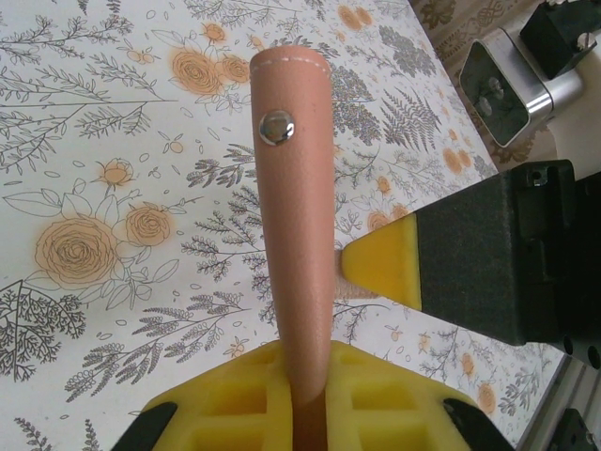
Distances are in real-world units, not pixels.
- Tell me the distance between point 23,79 and point 507,332. No need to be exact.
- 284 mm
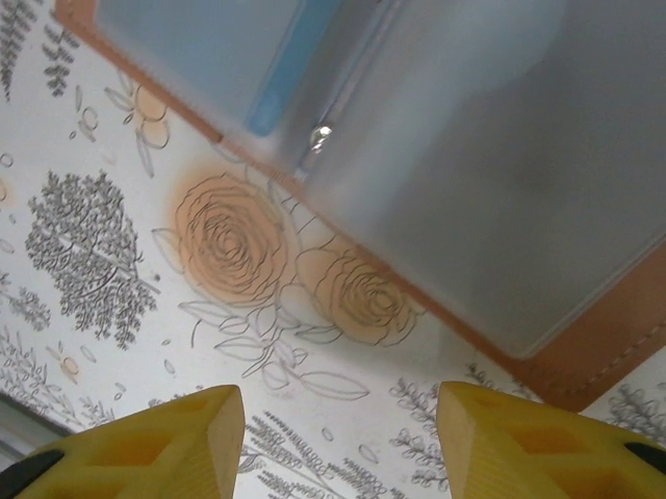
- Tell me the distance between point 361,210 and point 426,348. No need to be exact.
- 38 mm
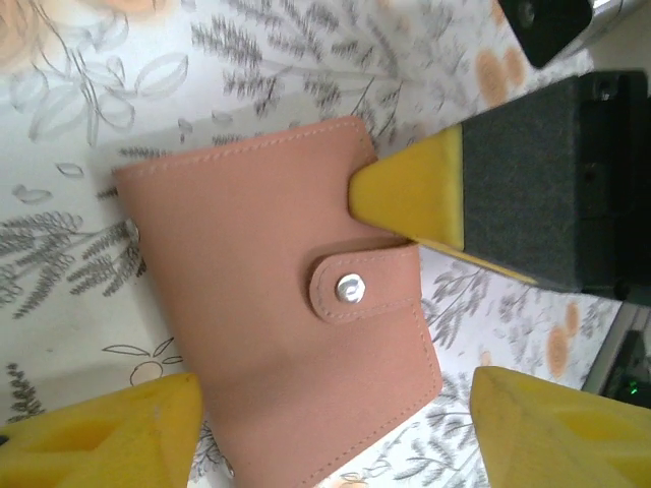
- Tell me the distance between point 520,391 and point 493,227. No need to be exact.
- 47 mm
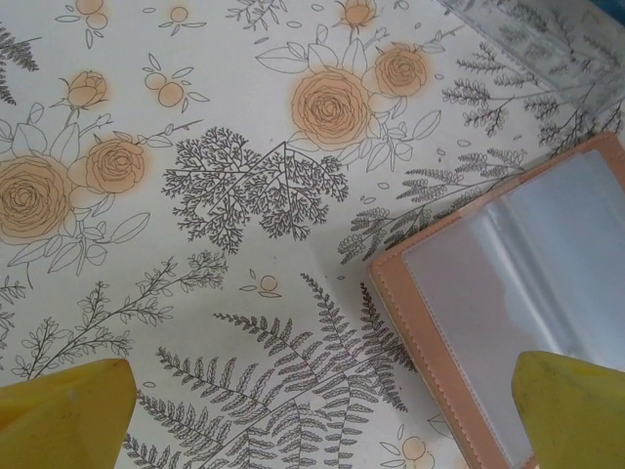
- Tell me the distance between point 584,146 and point 236,325. No need to be exact.
- 193 mm
